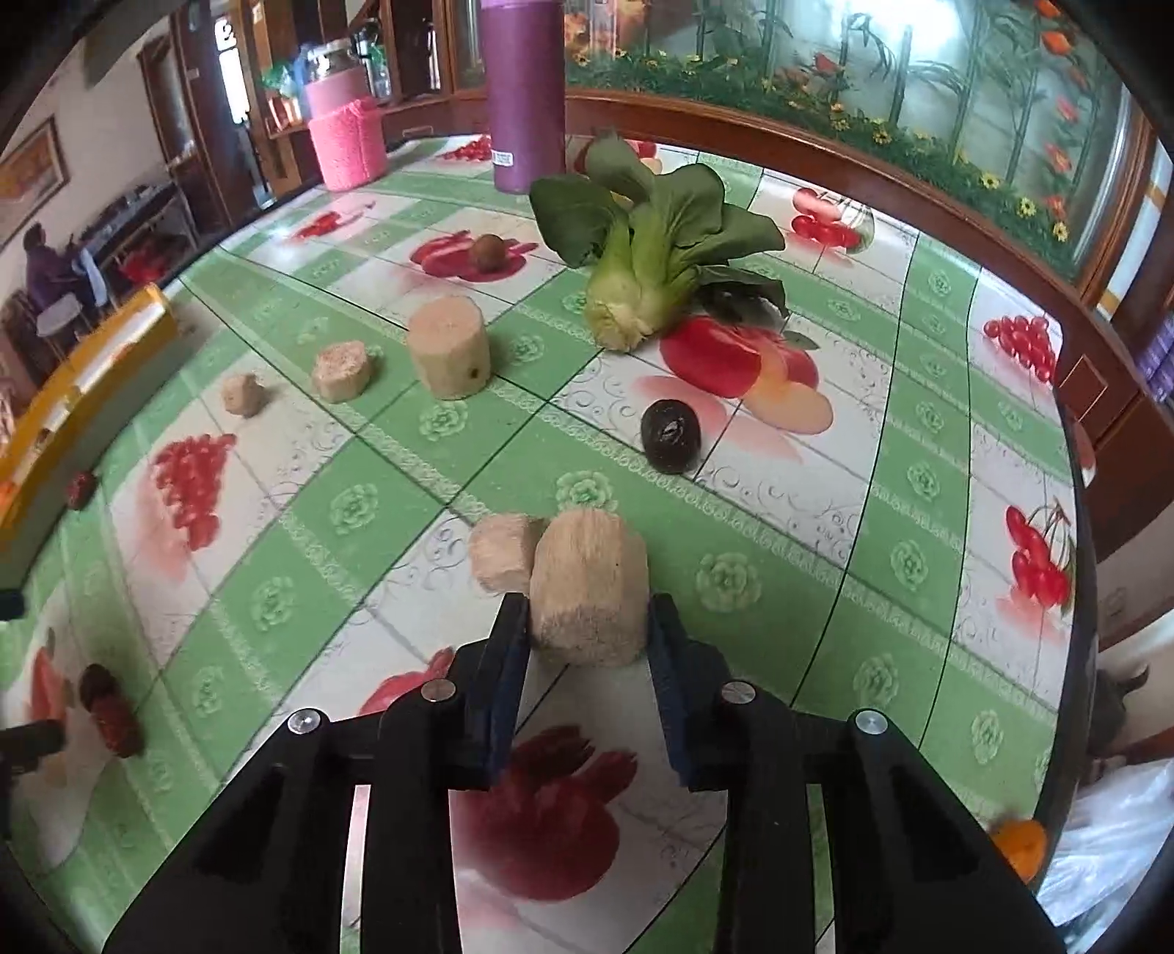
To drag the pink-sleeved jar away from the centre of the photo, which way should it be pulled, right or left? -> left
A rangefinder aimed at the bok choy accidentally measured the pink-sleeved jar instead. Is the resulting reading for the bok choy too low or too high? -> too high
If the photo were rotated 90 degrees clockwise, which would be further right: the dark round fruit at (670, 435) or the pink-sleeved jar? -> the pink-sleeved jar
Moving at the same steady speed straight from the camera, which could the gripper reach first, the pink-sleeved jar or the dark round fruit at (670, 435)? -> the dark round fruit
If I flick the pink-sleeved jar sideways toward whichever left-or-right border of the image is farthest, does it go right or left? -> right
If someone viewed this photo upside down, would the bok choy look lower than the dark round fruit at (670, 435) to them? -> yes
